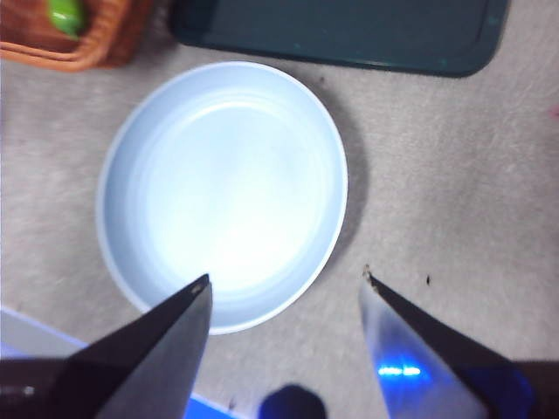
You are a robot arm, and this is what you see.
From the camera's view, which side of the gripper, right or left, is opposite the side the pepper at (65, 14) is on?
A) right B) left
A
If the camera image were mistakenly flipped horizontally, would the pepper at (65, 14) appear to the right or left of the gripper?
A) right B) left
A
